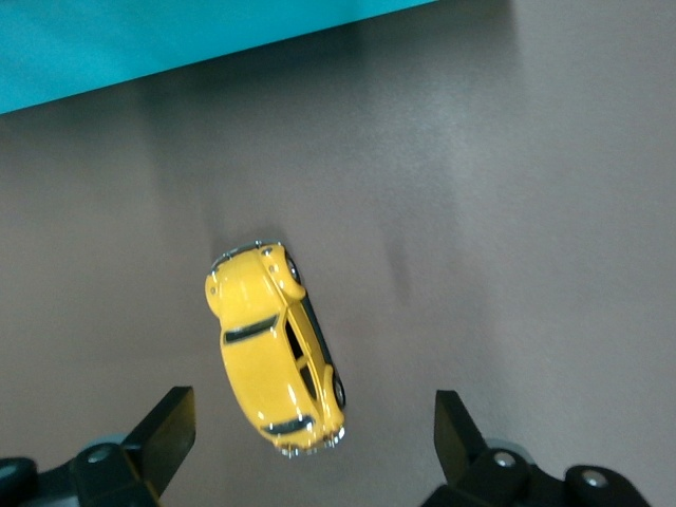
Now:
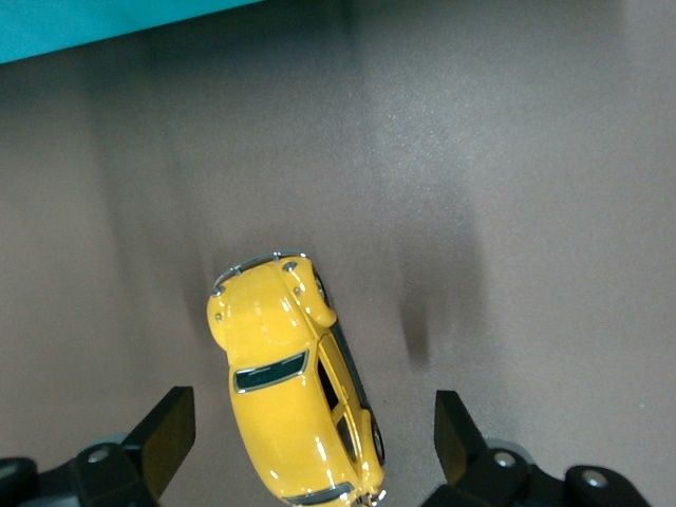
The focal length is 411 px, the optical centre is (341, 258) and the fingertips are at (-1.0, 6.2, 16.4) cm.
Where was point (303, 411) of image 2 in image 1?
[274, 358]
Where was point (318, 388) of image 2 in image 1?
[285, 341]
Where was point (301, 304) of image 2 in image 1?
[275, 280]
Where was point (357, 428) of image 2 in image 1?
[319, 376]
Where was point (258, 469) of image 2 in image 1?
[240, 402]
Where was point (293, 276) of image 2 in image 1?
[269, 259]
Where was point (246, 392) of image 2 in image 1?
[232, 344]
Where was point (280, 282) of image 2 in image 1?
[259, 264]
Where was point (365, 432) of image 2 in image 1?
[327, 381]
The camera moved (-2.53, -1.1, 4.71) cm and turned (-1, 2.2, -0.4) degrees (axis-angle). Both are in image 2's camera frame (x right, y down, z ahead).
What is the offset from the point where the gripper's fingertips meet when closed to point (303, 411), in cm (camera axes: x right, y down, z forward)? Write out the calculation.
Match in image 1: (274, 358)
Lens distortion: small
Corrected for the turn = (274, 358) rotated by (1, -2.2, 0.4) degrees = (257, 351)
Parallax in y = 351 − 411 = -60 px
Pixels from centre = 351 − 258 = 93 px
Depth = (focal length × move down − pixels from centre × move ahead) / parallax = (411 × (-1.1) − 93 × 4.71) / (-60) = (-452.1 − 438.03) / (-60) = -890.13 / (-60) = 14.8 cm
Right of the camera = (x − centre x) × depth / focal length = (303 − 341) × 14.8 / 411 = -1.4 cm
Down from the camera = (y − centre y) × depth / focal length = (411 − 258) × 14.8 / 411 = 5.5 cm
Offset = (right, down, depth) − fingertips = (-1.4, 5.5, 14.8) − (-1.0, 6.2, 16.4) = (-0.4, -0.7, -1.6) cm
Between the fingers? yes
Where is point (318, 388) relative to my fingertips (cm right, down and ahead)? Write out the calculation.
Match in image 1: (285, 341)
Lens distortion: small
Corrected for the turn = (285, 341) rotated by (1, -2.2, 0.4) degrees = (268, 334)
Parallax in y = 334 − 388 = -54 px
Pixels from centre = 334 − 258 = 76 px
Depth = (focal length × move down − pixels from centre × move ahead) / parallax = (411 × (-1.1) − 76 × 4.71) / (-54) = (-452.1 − 357.96) / (-54) = -810.06 / (-54) = 15.0 cm
Right of the camera = (x − centre x) × depth / focal length = (318 − 341) × 15.0 / 411 = -0.8 cm
Down from the camera = (y − centre y) × depth / focal length = (388 − 258) × 15.0 / 411 = 4.7 cm
Offset = (right, down, depth) − fingertips = (-0.8, 4.7, 15.0) − (-1.0, 6.2, 16.4) = (0.2, -1.5, -1.4) cm
Between the fingers? maybe
